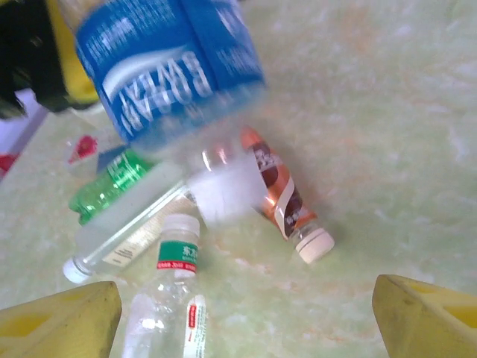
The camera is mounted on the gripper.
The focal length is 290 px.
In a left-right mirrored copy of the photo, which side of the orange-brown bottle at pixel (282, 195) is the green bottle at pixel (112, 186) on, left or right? right
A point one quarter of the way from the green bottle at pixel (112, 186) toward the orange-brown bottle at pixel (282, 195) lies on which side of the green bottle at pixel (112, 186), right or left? right
